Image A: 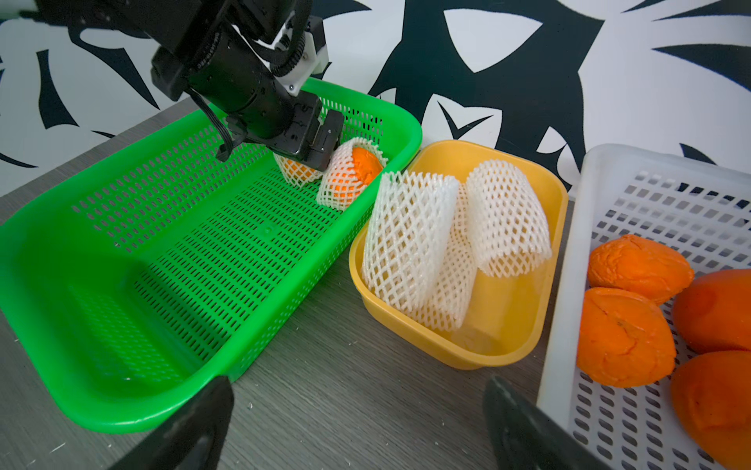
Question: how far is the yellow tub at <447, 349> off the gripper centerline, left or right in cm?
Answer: right 6.0

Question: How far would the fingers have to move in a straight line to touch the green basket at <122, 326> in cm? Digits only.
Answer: 25.9

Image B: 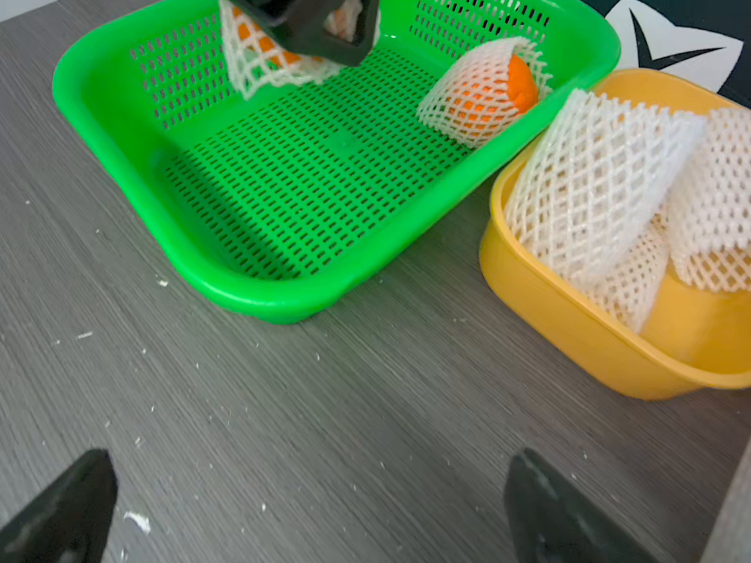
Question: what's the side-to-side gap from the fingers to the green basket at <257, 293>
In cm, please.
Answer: left 2.9

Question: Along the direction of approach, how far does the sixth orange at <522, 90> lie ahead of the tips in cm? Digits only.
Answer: 27.4

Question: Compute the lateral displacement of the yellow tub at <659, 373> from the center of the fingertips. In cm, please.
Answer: right 17.7

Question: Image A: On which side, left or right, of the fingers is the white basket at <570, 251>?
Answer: right

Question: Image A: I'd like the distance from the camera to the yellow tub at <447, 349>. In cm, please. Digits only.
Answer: 19.0

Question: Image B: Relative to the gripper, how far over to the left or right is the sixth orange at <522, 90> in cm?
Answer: right 15.3

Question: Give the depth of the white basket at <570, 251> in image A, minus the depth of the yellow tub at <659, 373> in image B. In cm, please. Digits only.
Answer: -4.2

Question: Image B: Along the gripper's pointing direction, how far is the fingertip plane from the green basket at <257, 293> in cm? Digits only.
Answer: 10.0

